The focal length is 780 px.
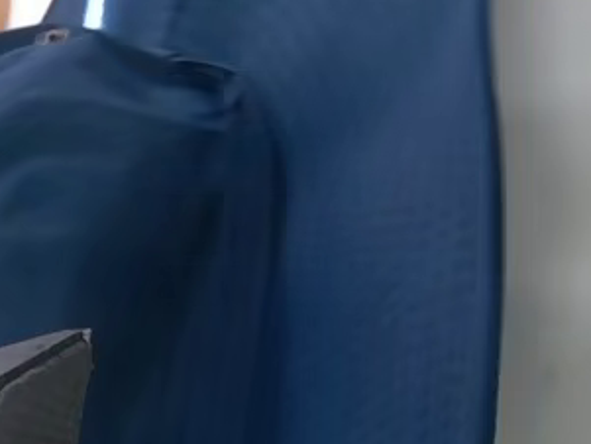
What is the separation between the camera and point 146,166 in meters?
0.171

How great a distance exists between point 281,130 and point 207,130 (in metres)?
0.031

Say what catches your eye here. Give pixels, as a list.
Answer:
- brim (415, 317)

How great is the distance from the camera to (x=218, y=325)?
0.556 ft

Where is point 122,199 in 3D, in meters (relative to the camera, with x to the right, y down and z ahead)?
(-0.037, -0.005, 0.165)

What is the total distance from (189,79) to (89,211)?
0.048 metres

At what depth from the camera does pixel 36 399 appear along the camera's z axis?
0.268 feet

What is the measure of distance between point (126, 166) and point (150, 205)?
1.0 cm

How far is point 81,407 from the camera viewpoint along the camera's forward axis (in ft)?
0.319

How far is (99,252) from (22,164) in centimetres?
2.5

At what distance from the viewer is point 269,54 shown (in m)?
0.217

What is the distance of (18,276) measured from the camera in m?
0.150

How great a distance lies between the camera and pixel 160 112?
0.179 m

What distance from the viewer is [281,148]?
204mm

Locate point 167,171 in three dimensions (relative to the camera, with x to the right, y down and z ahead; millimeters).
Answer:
(-28, -11, 173)
